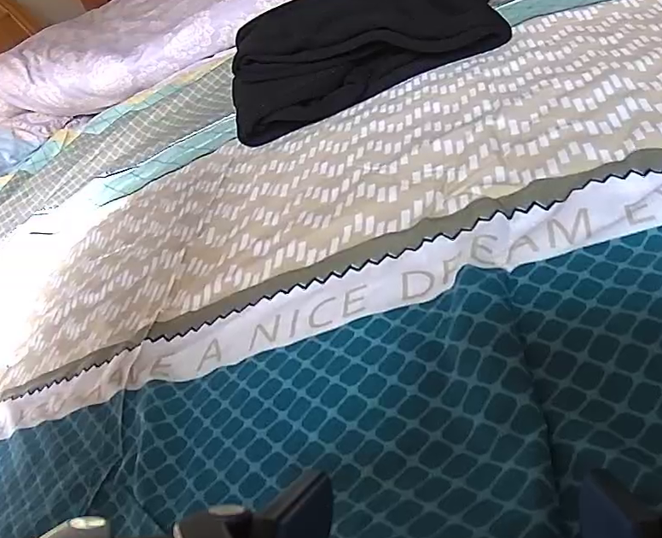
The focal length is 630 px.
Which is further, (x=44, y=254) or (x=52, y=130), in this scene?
(x=52, y=130)

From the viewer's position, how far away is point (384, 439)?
7.89 inches

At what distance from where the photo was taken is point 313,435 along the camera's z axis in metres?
0.220

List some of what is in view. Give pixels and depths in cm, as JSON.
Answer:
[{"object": "bedspread", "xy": [639, 229], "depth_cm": 22.5}]

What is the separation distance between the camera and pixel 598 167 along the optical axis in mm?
269

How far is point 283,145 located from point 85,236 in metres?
0.223

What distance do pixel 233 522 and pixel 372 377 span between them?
0.465ft

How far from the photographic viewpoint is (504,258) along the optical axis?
24.9 cm

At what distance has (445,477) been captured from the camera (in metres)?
0.174

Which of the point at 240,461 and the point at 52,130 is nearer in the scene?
the point at 240,461

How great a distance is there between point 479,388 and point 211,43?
0.992 metres

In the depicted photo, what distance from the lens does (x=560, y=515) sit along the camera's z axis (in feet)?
0.472

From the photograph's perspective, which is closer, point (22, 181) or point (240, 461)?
point (240, 461)

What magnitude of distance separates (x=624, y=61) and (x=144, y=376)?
32.3 cm

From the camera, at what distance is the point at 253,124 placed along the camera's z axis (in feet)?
1.632

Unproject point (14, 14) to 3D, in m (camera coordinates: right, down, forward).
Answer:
(-1.052, -0.824, 1.770)

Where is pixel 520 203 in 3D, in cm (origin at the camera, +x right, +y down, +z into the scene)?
(8.3, -3.0, 27.4)

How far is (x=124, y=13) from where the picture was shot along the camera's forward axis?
1.407m
